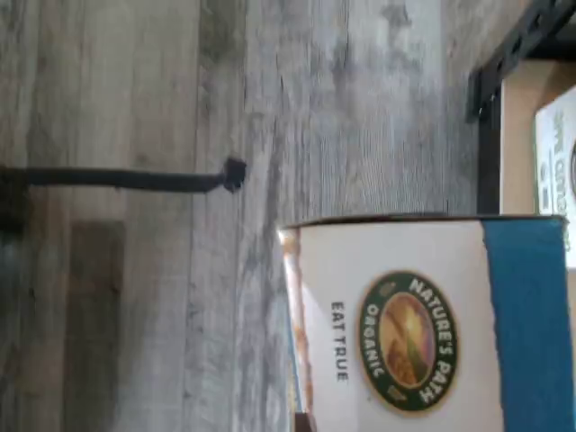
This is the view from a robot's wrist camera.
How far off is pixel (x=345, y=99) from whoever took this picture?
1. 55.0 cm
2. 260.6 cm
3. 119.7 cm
1. 55.0 cm
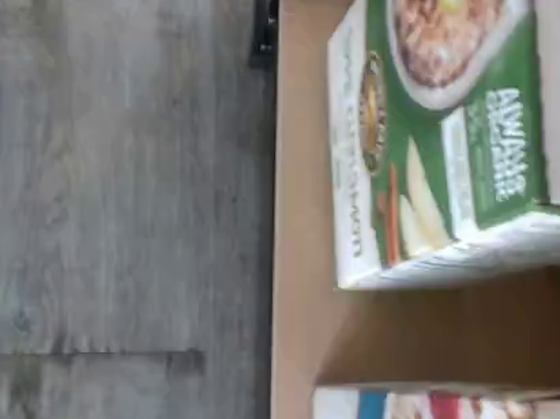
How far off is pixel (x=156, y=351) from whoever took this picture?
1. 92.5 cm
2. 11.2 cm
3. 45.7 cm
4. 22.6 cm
3. 45.7 cm
